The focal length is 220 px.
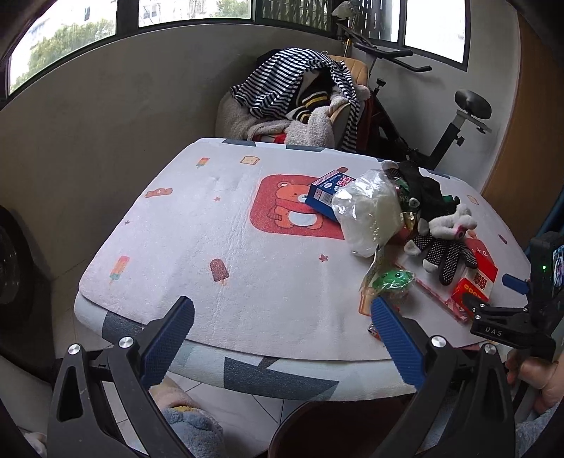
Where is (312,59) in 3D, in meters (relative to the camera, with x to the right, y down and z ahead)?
(0.128, -0.696, 0.650)

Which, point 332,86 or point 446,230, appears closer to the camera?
point 446,230

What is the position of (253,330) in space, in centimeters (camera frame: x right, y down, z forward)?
(-2.9, 10.4, 21.7)

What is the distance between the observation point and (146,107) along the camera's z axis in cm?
69.5

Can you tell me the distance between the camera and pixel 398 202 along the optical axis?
0.28 meters

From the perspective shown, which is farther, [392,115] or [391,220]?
[392,115]

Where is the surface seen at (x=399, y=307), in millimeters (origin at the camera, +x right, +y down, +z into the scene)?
(151, 93, 234)

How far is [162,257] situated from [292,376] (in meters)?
0.23

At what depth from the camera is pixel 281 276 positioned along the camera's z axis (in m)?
0.27

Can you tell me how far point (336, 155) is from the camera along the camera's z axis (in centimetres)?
54.6

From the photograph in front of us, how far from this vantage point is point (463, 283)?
0.691 ft

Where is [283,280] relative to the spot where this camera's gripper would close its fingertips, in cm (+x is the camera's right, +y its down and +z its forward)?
(0.4, 2.3, 13.4)

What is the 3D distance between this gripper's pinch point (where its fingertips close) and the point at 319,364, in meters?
0.12

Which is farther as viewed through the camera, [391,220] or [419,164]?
[419,164]

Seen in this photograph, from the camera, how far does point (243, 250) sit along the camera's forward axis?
0.975 ft

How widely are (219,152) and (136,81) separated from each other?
627 millimetres

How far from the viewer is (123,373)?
0.05 metres

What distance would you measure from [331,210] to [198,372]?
0.29m

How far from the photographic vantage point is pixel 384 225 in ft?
0.89

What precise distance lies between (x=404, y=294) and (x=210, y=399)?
63.7 cm

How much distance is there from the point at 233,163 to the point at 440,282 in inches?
18.76

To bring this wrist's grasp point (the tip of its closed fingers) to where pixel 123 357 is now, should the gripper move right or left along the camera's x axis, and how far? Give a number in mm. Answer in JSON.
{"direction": "left", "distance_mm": 57}

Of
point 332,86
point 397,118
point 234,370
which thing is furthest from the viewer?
point 397,118

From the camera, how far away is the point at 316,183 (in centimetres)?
35.4

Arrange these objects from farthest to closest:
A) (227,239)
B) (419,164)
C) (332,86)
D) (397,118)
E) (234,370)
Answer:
(397,118) > (419,164) > (332,86) > (227,239) > (234,370)

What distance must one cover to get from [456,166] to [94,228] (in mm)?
2039

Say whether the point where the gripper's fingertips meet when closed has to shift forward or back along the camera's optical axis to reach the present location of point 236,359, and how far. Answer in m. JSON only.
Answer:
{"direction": "forward", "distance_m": 0.064}
